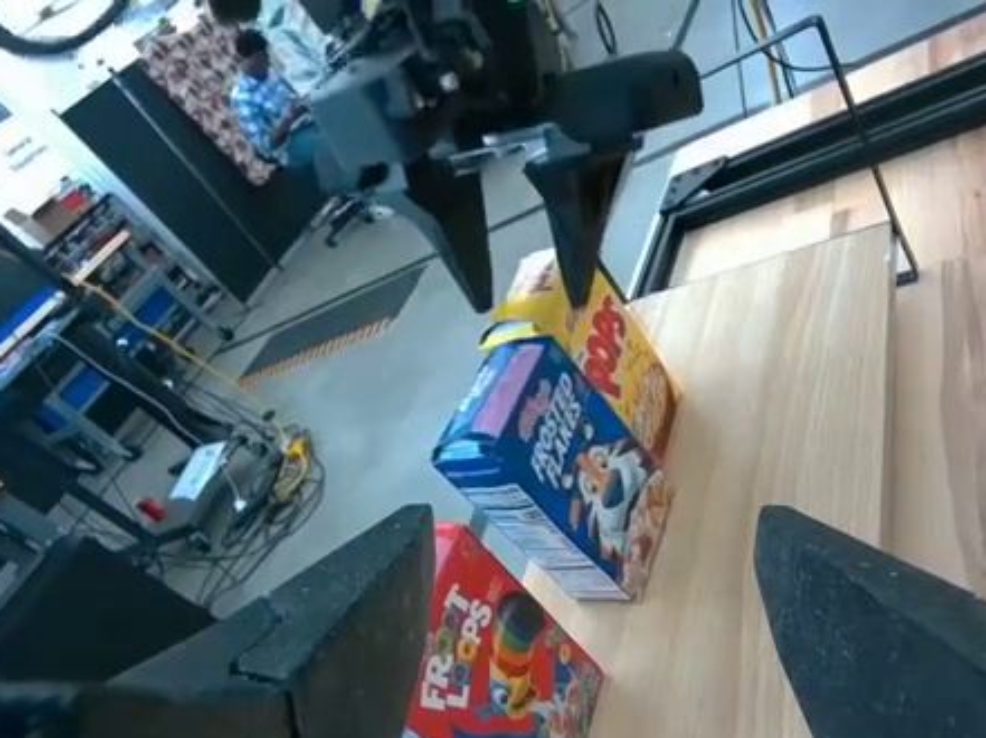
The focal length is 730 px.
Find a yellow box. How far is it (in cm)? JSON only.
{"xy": [598, 332], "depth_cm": 38.6}
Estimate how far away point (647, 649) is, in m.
0.337
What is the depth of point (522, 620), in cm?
29.8
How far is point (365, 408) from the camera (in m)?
2.979
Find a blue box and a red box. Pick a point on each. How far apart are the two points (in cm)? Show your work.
Blue box: at (542, 459), depth ≈ 31.9 cm
Red box: at (508, 683), depth ≈ 28.7 cm
Gap in the image plane ≈ 8.8 cm
Depth gap = 31.9 - 28.7 = 3.2 cm
Distance = sqrt(gap in the image plane^2 + depth gap^2) = sqrt(8.8^2 + 3.2^2) = 9.4 cm
